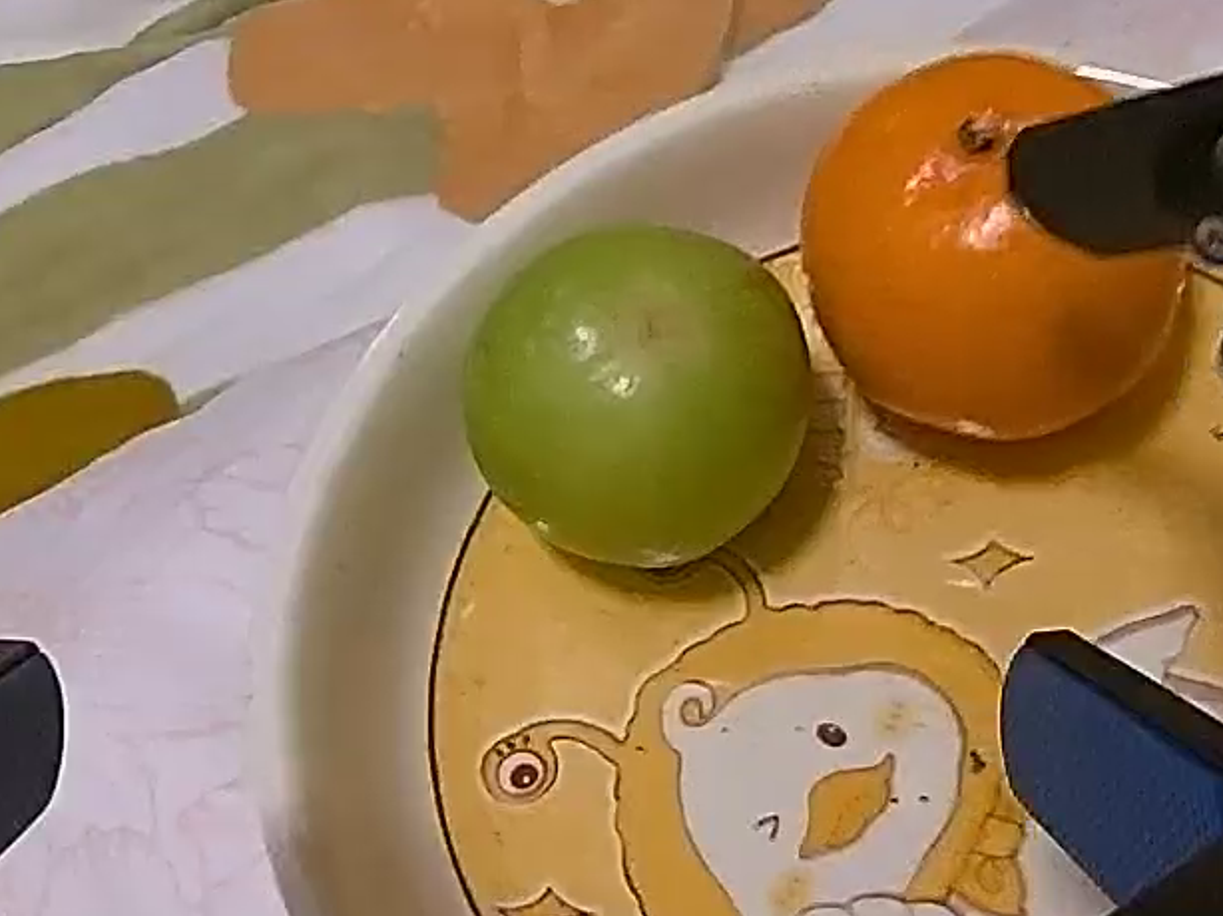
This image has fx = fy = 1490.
The span of the green apple from edge to edge is 2.1 in.
The green apple lies at roughly 8.4 in from the camera.
In camera coordinates, the orange has a depth of 8.3 in.
